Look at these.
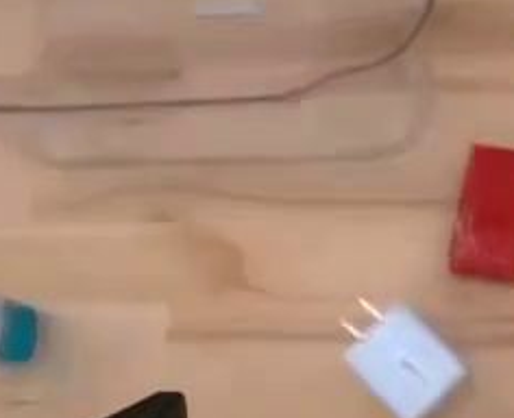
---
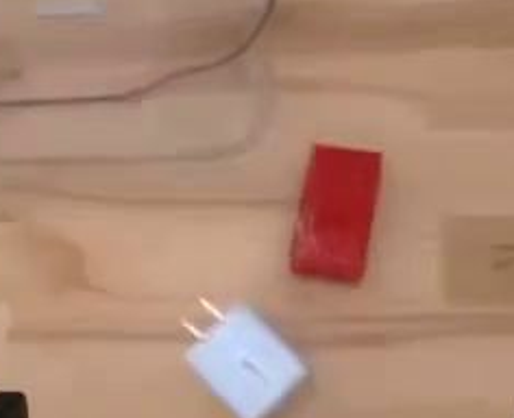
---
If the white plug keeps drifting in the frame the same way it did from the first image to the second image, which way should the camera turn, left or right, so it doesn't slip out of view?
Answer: left
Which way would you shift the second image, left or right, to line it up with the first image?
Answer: right
